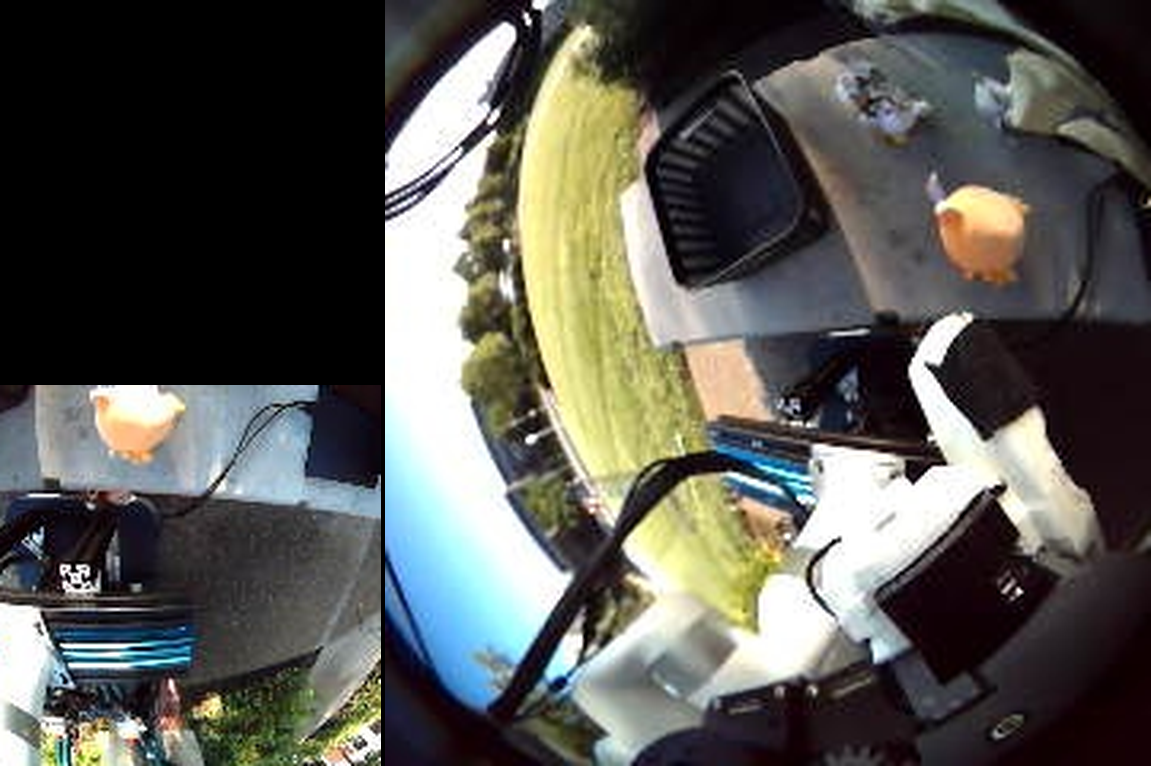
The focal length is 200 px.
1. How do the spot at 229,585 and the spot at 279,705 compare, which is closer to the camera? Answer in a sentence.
Between the spot at 229,585 and the spot at 279,705, the one closer to the camera is the spot at 229,585.
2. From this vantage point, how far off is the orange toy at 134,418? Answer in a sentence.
From the viewpoint of this photo, the orange toy at 134,418 is 25.4 centimeters away.
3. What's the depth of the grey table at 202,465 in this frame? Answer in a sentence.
The depth of the grey table at 202,465 is 38.9 centimeters.
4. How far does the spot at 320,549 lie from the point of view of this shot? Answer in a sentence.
From the viewpoint of this photo, the spot at 320,549 is 119.1 centimeters away.
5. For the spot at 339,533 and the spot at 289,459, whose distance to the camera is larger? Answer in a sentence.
Comparing how far the spot at 339,533 and the spot at 289,459 are from the camera, the farther is the spot at 339,533.
